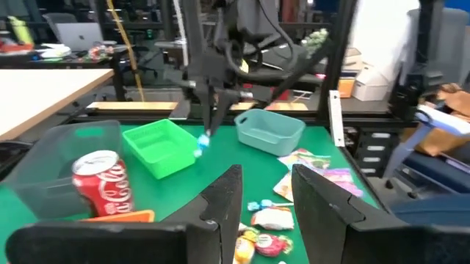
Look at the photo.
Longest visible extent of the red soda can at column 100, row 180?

91mm

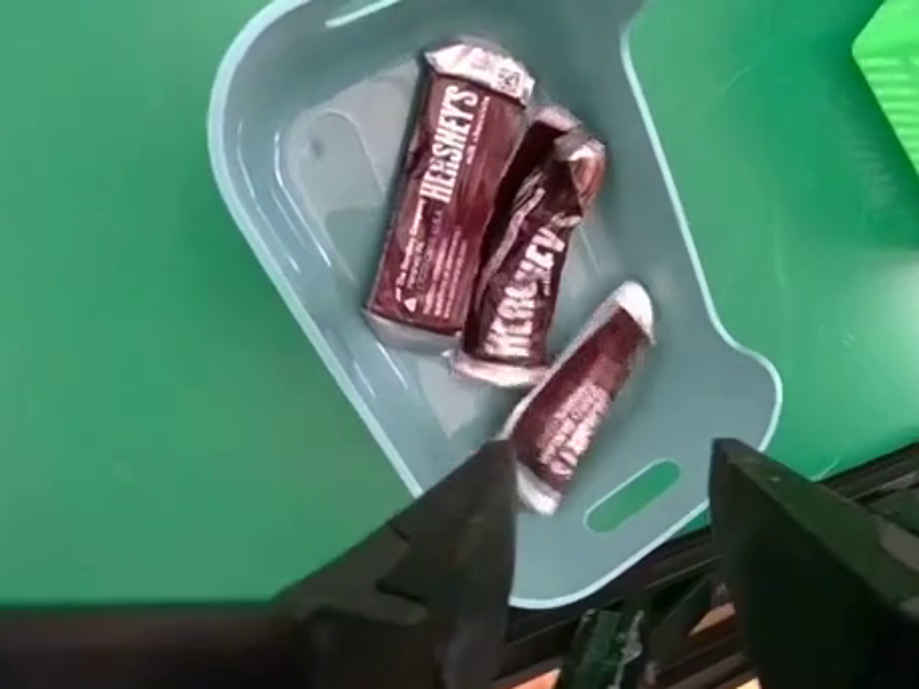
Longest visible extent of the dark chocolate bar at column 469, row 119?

88mm

